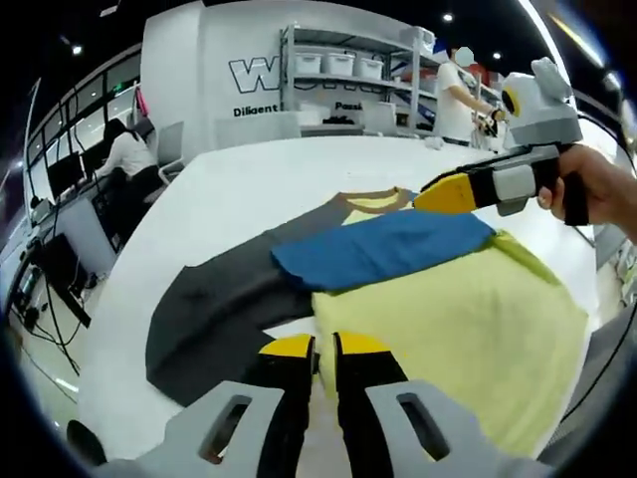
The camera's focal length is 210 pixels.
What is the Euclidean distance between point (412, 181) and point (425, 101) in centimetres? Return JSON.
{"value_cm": 335.6}
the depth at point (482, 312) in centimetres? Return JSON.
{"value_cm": 16.1}
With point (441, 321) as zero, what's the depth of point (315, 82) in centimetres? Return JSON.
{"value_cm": 187.6}
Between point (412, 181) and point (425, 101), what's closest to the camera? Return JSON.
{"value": "point (412, 181)"}
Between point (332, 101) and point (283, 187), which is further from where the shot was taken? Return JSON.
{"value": "point (332, 101)"}
